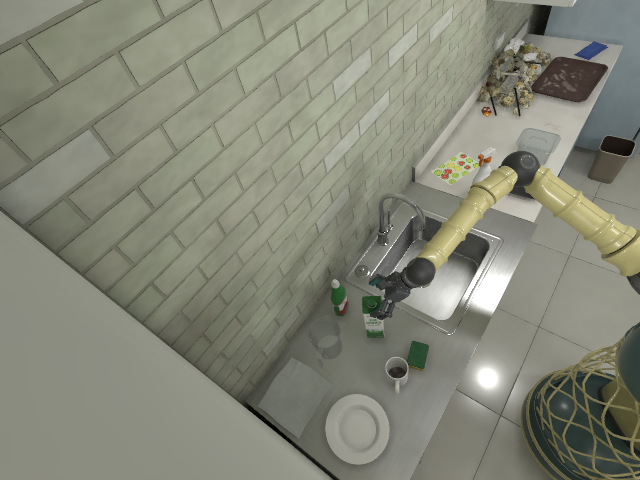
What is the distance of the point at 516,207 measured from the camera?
5.825 feet

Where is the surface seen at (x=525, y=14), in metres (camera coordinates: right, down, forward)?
(1.362, -1.494, 2.528)

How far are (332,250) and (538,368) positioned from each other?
151.5 cm

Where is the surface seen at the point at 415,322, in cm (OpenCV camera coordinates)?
(38.1, 32.9, 152.1)

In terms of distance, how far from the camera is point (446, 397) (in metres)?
1.336

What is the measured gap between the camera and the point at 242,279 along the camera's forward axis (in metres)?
1.133

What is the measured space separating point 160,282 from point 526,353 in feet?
7.073

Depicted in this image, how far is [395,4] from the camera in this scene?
1.223 metres

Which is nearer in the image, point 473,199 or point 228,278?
point 228,278

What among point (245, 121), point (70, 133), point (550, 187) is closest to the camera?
point (70, 133)

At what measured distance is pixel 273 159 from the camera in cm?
103.6

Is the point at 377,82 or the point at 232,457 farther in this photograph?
the point at 377,82

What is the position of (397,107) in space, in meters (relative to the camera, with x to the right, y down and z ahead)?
(0.310, -0.529, 1.524)

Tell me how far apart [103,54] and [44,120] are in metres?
0.138

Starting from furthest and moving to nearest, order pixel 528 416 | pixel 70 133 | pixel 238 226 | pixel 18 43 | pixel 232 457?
pixel 528 416, pixel 238 226, pixel 70 133, pixel 18 43, pixel 232 457

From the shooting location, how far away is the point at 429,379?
1381mm

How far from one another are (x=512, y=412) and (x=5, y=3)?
247.0 centimetres

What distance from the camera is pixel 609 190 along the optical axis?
282.8cm

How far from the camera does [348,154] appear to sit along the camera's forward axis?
1.354 meters

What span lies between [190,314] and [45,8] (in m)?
0.707

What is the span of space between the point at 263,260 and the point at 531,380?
1820 mm

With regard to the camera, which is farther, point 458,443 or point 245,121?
point 458,443

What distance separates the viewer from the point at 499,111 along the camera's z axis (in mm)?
2204
